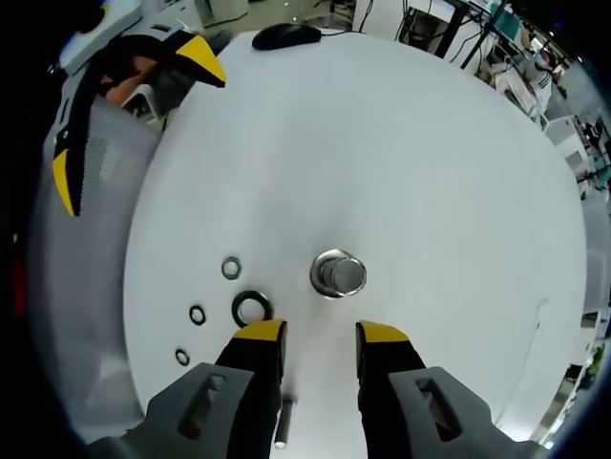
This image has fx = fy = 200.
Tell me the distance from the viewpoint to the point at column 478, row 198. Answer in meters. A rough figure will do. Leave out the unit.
0.16
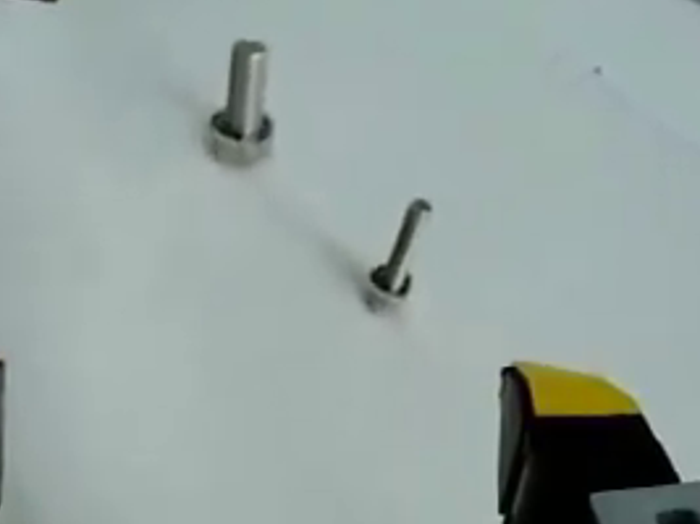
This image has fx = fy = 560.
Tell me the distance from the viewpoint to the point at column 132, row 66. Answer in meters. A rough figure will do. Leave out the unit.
0.33
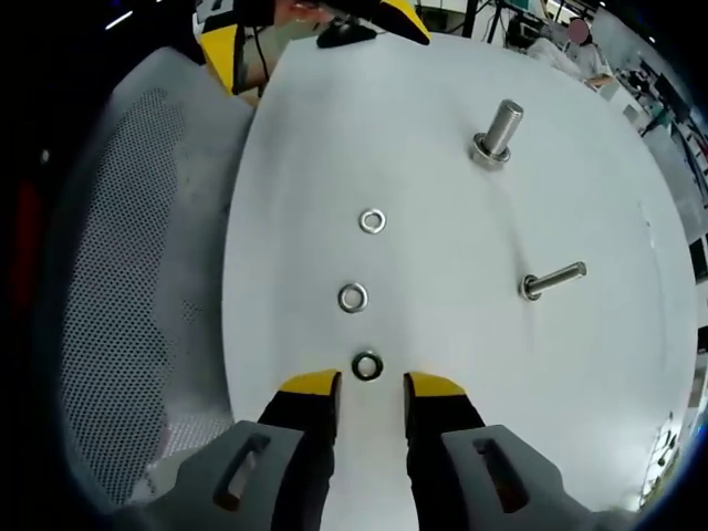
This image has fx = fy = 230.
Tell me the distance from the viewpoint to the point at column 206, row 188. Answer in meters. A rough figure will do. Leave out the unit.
0.17
